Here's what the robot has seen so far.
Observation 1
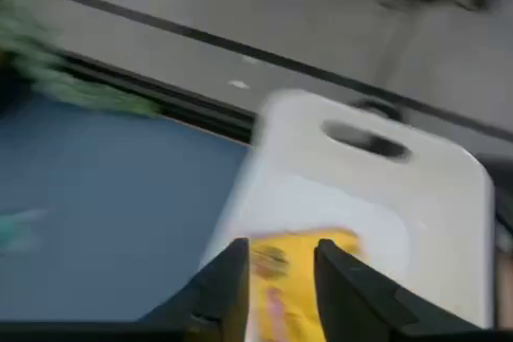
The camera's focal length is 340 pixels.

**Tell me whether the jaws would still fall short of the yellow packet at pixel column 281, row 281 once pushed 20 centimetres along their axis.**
No

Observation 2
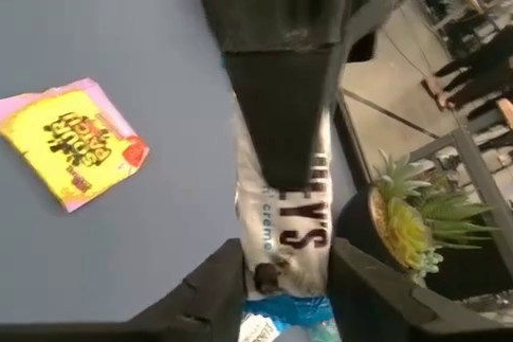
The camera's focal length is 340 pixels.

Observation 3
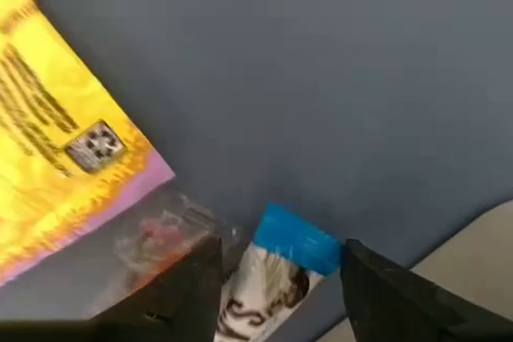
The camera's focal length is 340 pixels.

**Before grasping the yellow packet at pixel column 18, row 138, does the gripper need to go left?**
Yes

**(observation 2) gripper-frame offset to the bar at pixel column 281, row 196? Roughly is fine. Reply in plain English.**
The fingertips will meet the bar at pixel column 281, row 196 after a gripper-frame move of 0 centimetres left, 2 centimetres up and 1 centimetre back.

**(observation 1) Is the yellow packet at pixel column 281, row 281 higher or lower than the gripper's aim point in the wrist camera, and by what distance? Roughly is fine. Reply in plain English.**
In the eye-in-hand camera, the up/down gap between the gripper's aim and the yellow packet at pixel column 281, row 281 is 7 centimetres down.

